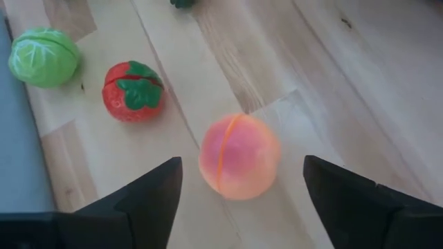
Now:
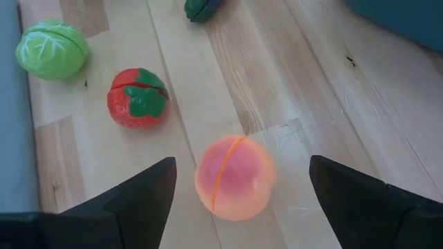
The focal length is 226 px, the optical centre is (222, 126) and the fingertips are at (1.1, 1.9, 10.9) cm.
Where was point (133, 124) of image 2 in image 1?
[132, 118]
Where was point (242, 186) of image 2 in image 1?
[246, 164]
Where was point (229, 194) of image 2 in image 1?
[234, 174]
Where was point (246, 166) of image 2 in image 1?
[248, 144]
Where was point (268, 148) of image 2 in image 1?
[269, 124]
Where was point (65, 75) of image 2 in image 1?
[60, 80]
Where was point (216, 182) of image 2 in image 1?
[219, 162]
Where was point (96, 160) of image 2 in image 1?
[103, 160]
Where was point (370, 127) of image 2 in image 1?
[374, 89]
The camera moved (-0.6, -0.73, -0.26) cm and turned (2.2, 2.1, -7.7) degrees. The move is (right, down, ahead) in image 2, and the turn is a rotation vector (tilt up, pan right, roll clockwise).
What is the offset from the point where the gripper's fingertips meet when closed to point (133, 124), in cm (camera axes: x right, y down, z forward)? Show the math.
Match in image 1: (132, 118)
Lens distortion: small
With the camera's turn undone = (132, 118) rotated by (-2.2, -2.1, 7.7) degrees = (124, 114)
Disparity in y = 114 - 124 = -10 px
Pixels from centre = 114 - 126 = -12 px
Depth = (focal length * move down - pixels from centre * move ahead) / disparity = (226 * (-0.73) - (-12) * (-0.26)) / (-10) = (-164.98 - 3.12) / (-10) = -168.1 / (-10) = 16.8 cm
Right of the camera = (x - centre x) * depth / focal length = (133 - 222) * 16.8 / 226 = -6.6 cm
Down from the camera = (y - centre y) * depth / focal length = (124 - 126) * 16.8 / 226 = -0.1 cm
From the fingertips = (right, down, depth) - fingertips = (-6.6, -0.1, 16.8) - (1.1, 1.9, 10.9) = (-7.7, -2.0, 5.9) cm
Between the fingers? no
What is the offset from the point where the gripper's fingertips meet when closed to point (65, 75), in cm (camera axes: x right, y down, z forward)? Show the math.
Match in image 1: (60, 80)
Lens distortion: small
With the camera's turn undone = (60, 80) rotated by (-2.2, -2.1, 7.7) degrees = (56, 66)
Disparity in x = 56 - 65 = -9 px, too small to triangulate
Depth: about 19.0 cm
Right of the camera: about -13.4 cm
Down from the camera: about -4.4 cm
From the fingertips = (right, down, depth) - fingertips = (-13.4, -4.4, 19.0) - (1.1, 1.9, 10.9) = (-14.5, -6.3, 8.1) cm
Between the fingers? no
